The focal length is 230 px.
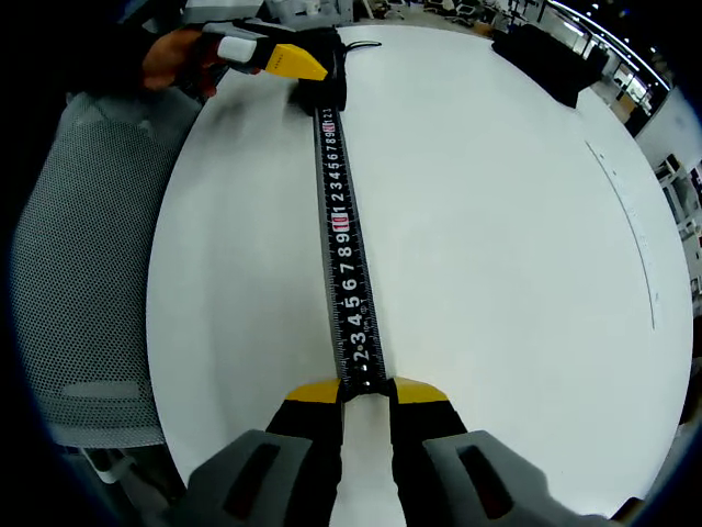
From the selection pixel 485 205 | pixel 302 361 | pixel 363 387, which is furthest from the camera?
pixel 485 205

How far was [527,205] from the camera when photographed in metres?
0.155

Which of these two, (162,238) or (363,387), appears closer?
(363,387)

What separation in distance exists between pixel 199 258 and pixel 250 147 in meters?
0.114

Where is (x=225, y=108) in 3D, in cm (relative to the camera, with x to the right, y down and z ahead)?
(-18.0, -21.5, 21.6)

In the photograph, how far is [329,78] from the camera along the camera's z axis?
152 mm

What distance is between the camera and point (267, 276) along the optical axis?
5.71 inches

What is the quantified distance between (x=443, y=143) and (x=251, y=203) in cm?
16.9

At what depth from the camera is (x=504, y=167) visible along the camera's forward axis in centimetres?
16.6

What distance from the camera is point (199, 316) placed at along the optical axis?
138 mm

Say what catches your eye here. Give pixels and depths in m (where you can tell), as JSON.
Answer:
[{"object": "grey mesh chair", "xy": [100, 276]}, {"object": "blade", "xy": [342, 253], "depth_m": 0.133}, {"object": "case", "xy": [336, 82], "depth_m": 0.158}]

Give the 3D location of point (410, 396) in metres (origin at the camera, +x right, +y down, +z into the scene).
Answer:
(0.021, 0.053, 0.085)

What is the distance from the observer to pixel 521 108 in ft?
0.655

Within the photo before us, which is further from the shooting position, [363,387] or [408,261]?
[408,261]

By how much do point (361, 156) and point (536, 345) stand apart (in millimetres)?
196

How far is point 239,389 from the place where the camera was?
124 millimetres

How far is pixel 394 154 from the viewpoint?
0.170 metres

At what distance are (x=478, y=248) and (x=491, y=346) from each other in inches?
2.61
